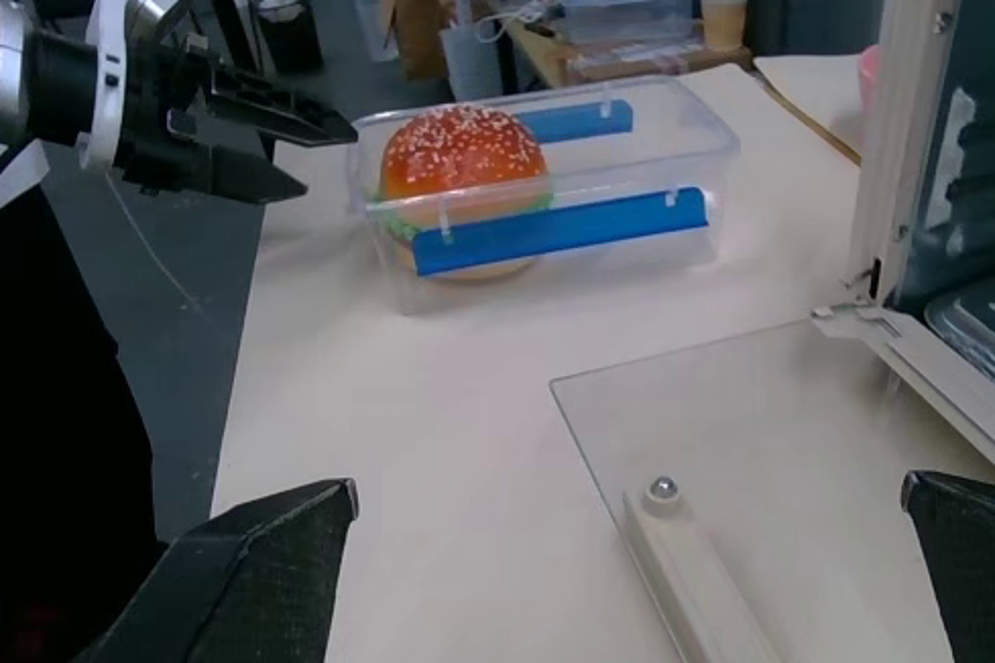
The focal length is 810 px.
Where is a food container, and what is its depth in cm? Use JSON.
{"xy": [666, 212], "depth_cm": 40.7}
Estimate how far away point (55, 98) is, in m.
0.358
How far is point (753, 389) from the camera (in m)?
0.354
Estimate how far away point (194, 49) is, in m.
0.391
